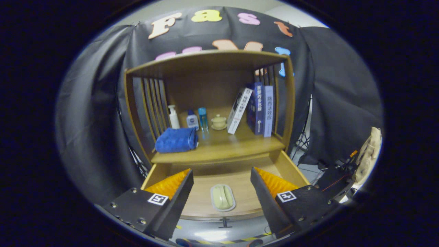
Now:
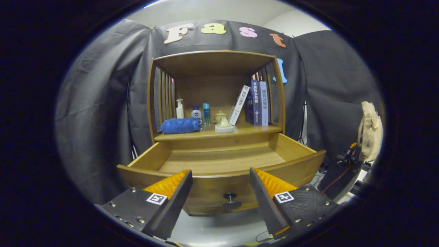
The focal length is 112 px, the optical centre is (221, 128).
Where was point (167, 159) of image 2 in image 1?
[168, 174]
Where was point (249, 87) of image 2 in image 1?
[251, 91]
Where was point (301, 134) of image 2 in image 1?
[304, 128]
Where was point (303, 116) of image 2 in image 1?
[308, 110]
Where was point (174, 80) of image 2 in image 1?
[163, 82]
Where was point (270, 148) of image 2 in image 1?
[270, 159]
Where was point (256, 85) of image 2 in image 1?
[261, 90]
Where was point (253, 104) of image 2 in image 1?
[256, 112]
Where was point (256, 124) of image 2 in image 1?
[257, 134]
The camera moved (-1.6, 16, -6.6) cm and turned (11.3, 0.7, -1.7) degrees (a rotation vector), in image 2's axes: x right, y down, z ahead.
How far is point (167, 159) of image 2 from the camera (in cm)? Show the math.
In image 1: (168, 174)
Lens distortion: too large to triangulate
Estimated depth ≈ 44.9 cm
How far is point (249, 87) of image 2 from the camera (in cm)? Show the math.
In image 1: (251, 91)
Lens distortion: too large to triangulate
Estimated depth ≈ 56.3 cm
